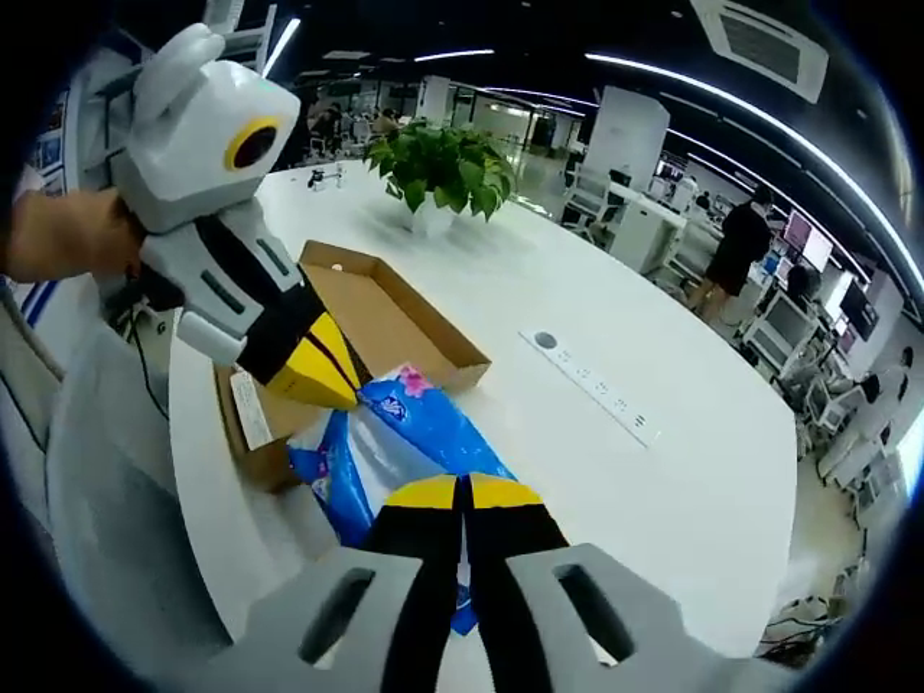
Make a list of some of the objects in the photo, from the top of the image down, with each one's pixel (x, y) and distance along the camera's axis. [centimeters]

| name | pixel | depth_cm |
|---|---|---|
| white office chair | [361, 129] | 462.6 |
| green potted plant | [438, 173] | 60.9 |
| white office chair | [588, 195] | 282.5 |
| white office chair | [687, 256] | 217.4 |
| brown cardboard box | [389, 325] | 41.5 |

